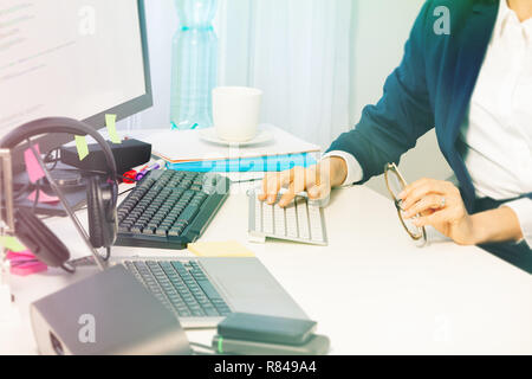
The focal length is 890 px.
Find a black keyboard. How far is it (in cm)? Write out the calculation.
Position in the image: (170, 209)
Edge pixels: (118, 231), (229, 182)
Apparent size = sqrt((229 - 118)^2 + (231 - 182)^2) = 121 px
True size: about 21.0 cm
Distance = focal length * true size / apparent size = 890 * 21.0 / 121 = 154.5 cm
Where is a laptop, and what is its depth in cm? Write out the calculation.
Position in the image: (212, 288)
Edge pixels: (115, 262), (304, 312)
Apparent size = sqrt((304 - 115)^2 + (312 - 262)^2) = 196 px
True size: about 28.5 cm
Distance = focal length * true size / apparent size = 890 * 28.5 / 196 = 129.4 cm
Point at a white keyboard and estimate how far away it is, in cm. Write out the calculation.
Position in the image: (287, 220)
Edge pixels: (250, 216), (324, 225)
Apparent size = sqrt((324 - 250)^2 + (225 - 216)^2) = 75 px
True size: about 13.1 cm
Distance = focal length * true size / apparent size = 890 * 13.1 / 75 = 155.5 cm
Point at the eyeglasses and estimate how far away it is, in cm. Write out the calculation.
Position in the image: (394, 192)
Edge pixels: (387, 165), (420, 245)
Apparent size = sqrt((420 - 387)^2 + (245 - 165)^2) = 87 px
True size: about 15.6 cm
Distance = focal length * true size / apparent size = 890 * 15.6 / 87 = 159.6 cm
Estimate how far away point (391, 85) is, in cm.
193.3
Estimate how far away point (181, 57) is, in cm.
233.1
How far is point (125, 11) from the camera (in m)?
1.776
